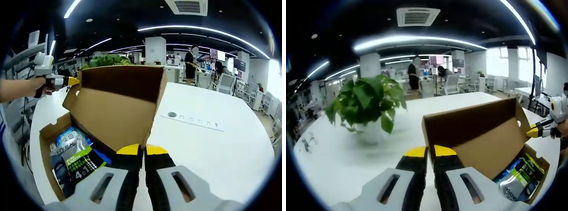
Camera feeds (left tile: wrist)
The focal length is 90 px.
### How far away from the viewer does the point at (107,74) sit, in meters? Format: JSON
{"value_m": 0.210}

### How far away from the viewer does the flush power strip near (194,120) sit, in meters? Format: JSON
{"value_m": 0.341}

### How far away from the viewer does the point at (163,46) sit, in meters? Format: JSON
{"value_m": 4.746}

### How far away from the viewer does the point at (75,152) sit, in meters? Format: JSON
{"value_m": 0.146}

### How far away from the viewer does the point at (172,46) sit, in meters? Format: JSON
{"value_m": 5.005}

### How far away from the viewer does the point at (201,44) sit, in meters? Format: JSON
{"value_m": 4.031}

